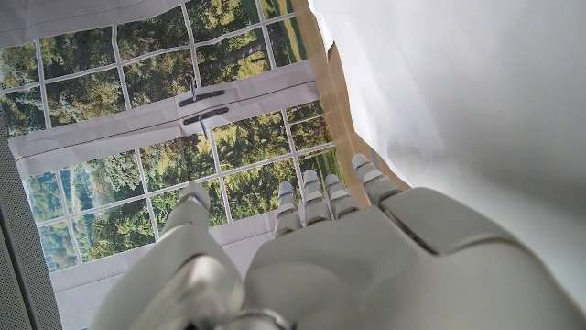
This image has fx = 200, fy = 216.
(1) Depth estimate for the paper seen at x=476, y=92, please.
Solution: Approximately 91 mm.
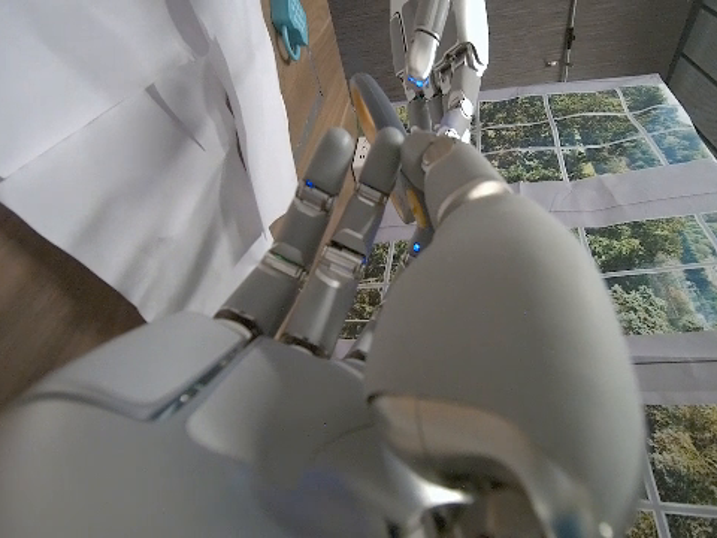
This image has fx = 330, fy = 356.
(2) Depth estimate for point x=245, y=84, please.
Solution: Approximately 431 mm.
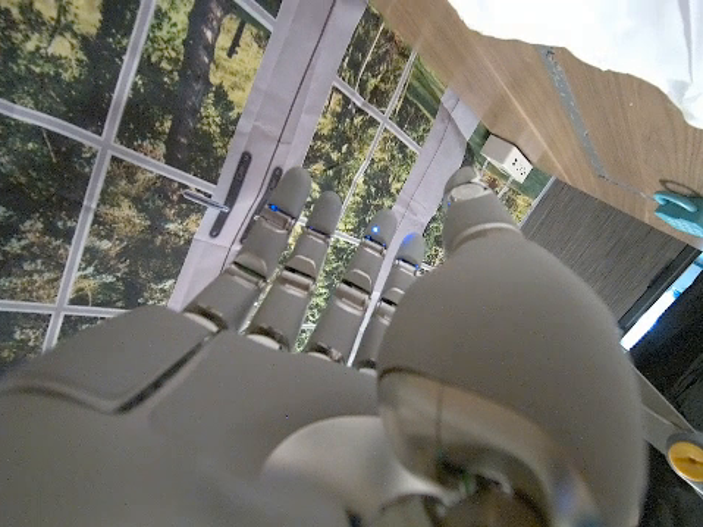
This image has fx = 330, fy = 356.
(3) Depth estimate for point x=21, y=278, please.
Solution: Approximately 385 mm.
